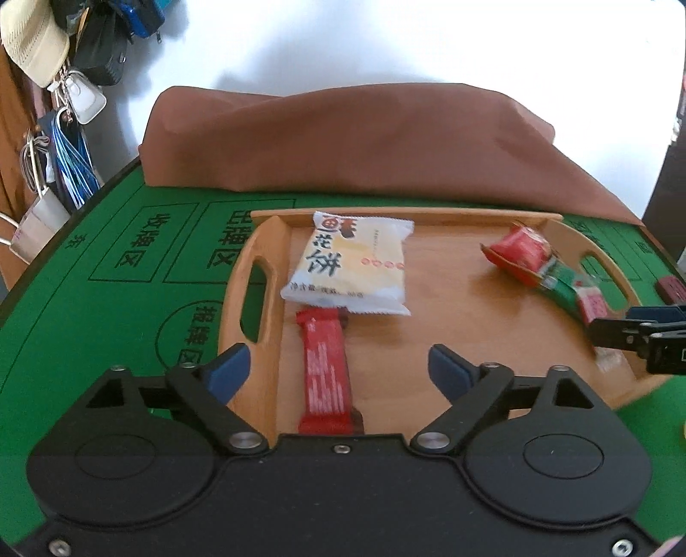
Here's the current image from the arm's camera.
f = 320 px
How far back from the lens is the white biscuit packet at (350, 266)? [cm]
Around 24.1 centimetres.
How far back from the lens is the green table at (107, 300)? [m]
The depth is 0.256 metres.
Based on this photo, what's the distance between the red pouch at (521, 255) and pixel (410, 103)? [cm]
~28.3 centimetres
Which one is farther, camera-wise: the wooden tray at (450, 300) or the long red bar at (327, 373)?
It's the wooden tray.
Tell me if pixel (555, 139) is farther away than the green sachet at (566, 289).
Yes.
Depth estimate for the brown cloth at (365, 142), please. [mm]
395 millimetres from the camera.
